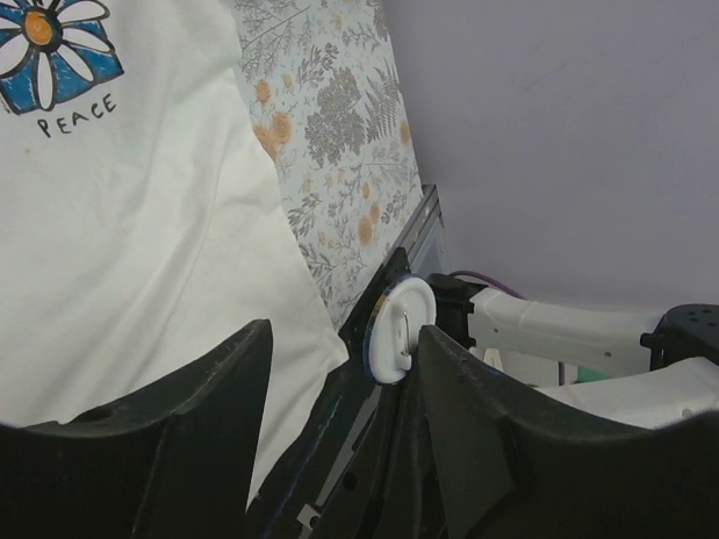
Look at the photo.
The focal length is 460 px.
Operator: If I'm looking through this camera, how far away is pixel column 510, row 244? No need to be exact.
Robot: The camera is 862mm from pixel column 510, row 244.
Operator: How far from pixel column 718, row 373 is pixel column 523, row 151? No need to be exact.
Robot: That's roughly 483mm.
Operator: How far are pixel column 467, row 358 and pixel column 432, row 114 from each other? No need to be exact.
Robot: It comes to 720mm.
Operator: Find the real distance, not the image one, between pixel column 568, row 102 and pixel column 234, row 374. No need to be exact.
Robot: roughly 723mm
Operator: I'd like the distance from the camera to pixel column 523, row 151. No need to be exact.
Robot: Its depth is about 749mm.
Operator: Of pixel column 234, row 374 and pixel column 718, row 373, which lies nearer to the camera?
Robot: That's pixel column 234, row 374.
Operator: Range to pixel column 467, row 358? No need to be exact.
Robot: About 108mm.
